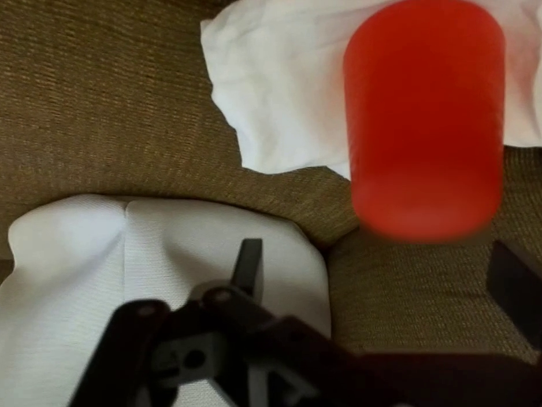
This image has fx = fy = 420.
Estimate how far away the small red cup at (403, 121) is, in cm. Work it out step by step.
Real size ≈ 6.2 cm
Opposite edges: (347, 121), (502, 121)
Size in pixels = 502 - 347 = 155 px
Depth = focal length × real size / size in pixels = 420 × 6.2 / 155 = 16.8 cm
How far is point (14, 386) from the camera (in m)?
0.33
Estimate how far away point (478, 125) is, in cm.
15.8
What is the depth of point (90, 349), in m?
0.32
